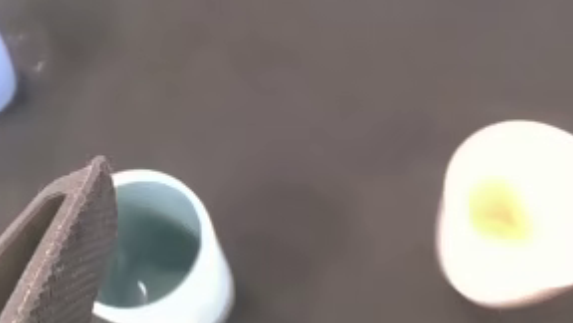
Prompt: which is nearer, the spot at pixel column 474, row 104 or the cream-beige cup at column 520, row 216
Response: The cream-beige cup at column 520, row 216

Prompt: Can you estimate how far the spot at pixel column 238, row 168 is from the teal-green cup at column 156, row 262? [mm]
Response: 82 mm

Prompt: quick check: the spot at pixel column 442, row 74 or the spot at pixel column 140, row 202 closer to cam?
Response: The spot at pixel column 140, row 202

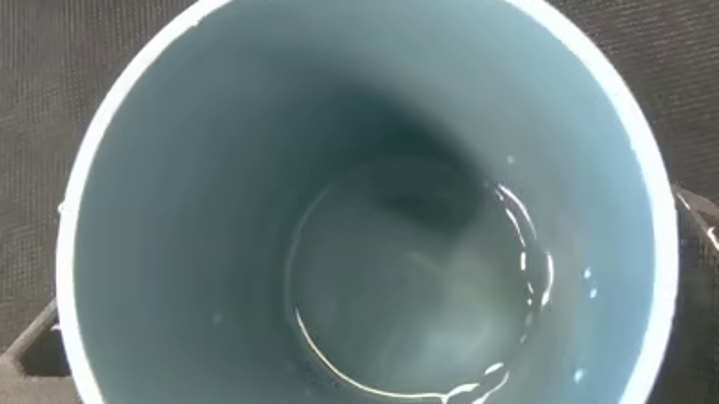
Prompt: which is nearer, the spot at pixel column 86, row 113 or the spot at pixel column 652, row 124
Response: The spot at pixel column 652, row 124

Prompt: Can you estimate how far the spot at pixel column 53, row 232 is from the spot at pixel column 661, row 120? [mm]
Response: 185 mm

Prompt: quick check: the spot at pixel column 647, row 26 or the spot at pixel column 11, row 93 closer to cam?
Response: The spot at pixel column 647, row 26

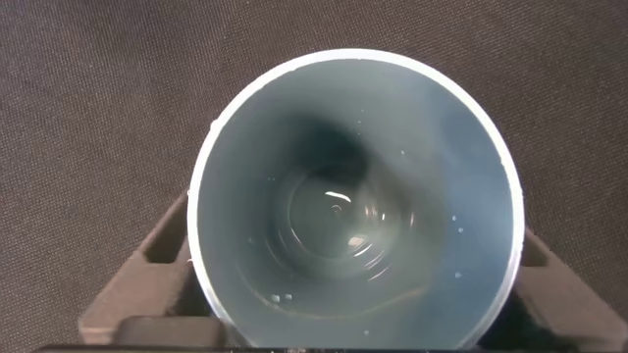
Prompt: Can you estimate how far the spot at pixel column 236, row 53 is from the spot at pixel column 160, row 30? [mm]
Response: 47 mm

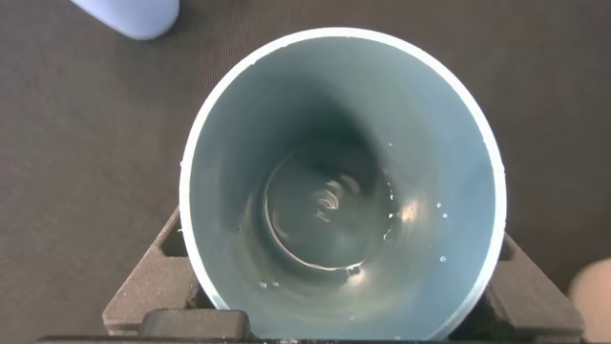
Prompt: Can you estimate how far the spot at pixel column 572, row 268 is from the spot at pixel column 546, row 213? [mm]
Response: 33 mm

